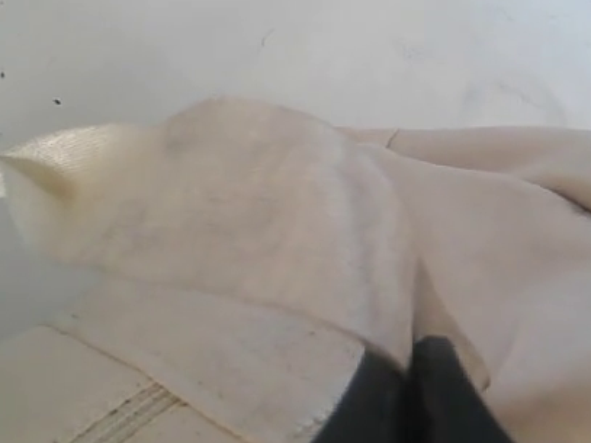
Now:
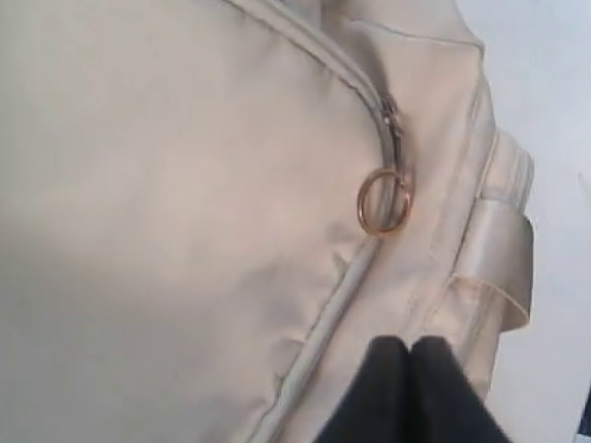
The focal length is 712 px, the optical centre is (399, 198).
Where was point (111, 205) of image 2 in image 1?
out of view
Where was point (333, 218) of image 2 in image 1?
out of view
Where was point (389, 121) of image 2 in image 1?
out of view
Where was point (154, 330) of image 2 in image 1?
out of view
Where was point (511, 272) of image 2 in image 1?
out of view
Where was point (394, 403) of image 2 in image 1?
on the gripper
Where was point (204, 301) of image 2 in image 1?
out of view
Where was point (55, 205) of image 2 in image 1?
out of view
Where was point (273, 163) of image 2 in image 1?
out of view
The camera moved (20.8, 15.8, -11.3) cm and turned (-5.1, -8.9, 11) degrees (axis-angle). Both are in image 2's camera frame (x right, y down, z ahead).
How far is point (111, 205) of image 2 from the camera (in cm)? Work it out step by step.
Match in image 1: out of view, so can't triangulate
Estimated depth ≈ 30.2 cm
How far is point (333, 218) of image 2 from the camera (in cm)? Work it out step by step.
Match in image 1: out of view, so can't triangulate
Estimated depth ≈ 31.8 cm
